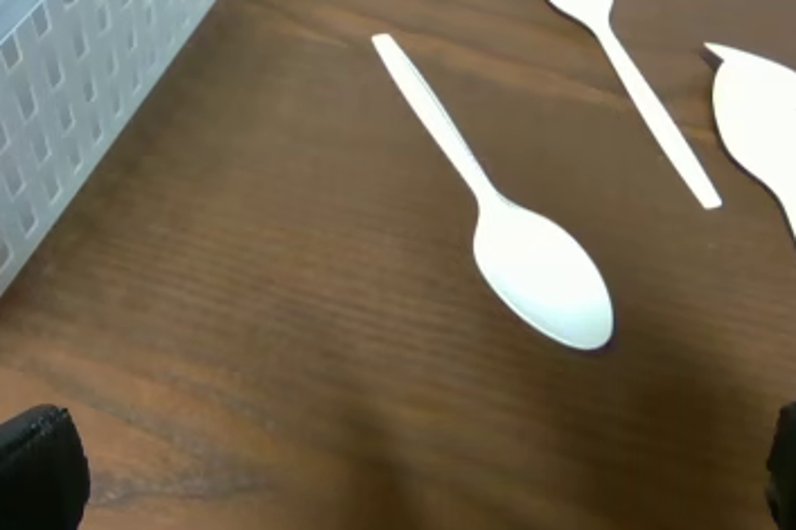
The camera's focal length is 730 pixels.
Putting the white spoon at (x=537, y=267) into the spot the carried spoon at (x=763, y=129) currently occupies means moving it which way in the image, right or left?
right

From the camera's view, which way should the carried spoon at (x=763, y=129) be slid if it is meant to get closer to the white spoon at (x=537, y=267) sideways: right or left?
left

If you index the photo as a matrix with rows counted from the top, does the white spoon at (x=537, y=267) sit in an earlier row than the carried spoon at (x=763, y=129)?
no

